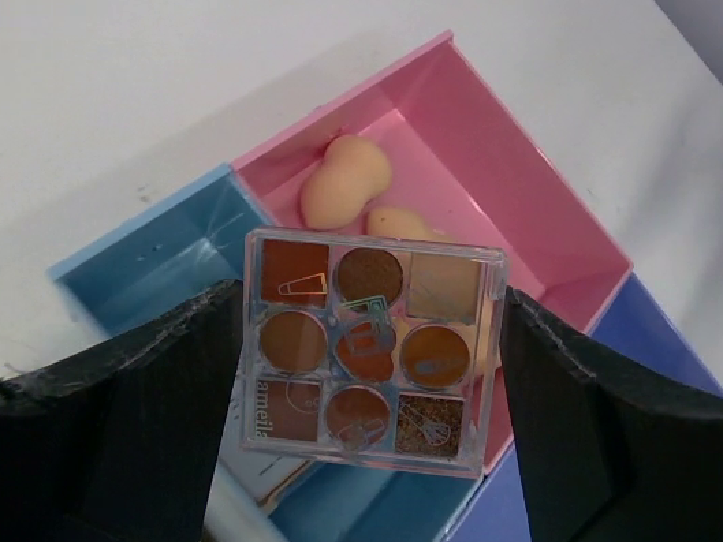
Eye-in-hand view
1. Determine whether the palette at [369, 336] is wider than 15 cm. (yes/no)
no
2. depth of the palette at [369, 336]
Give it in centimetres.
Close to 14.6 cm.
